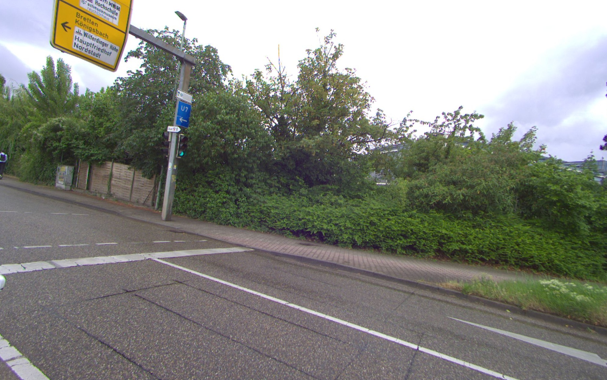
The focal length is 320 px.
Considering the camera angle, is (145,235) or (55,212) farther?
(55,212)

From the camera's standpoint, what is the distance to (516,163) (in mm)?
13071

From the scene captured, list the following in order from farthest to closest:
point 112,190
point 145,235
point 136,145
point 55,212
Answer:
point 112,190 → point 136,145 → point 55,212 → point 145,235

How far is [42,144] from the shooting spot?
1807cm

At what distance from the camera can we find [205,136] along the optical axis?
12605mm

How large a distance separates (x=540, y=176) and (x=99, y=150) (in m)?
21.6

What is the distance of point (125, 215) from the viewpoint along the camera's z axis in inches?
496

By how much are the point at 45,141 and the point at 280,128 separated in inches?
563

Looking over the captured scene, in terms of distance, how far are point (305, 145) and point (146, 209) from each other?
8.41 metres

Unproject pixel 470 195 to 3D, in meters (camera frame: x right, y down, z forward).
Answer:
(5.92, 0.18, 11.26)

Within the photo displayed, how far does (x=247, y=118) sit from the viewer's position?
12.3 meters

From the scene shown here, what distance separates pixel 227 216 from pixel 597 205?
12.9 m

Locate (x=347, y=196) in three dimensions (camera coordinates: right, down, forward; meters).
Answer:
(1.89, 0.26, 13.61)

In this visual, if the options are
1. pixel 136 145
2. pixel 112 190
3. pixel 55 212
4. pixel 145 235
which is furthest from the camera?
pixel 112 190

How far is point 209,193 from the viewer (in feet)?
43.1

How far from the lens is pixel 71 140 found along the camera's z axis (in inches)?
707

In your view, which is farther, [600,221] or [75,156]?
[75,156]

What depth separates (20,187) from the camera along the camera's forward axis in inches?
721

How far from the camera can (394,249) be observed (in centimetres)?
1206

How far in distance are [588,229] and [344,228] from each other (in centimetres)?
908

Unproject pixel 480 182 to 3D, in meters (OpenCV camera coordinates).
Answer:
(6.24, -0.26, 11.25)

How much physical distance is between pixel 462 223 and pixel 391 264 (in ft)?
14.0

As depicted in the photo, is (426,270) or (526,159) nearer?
(426,270)
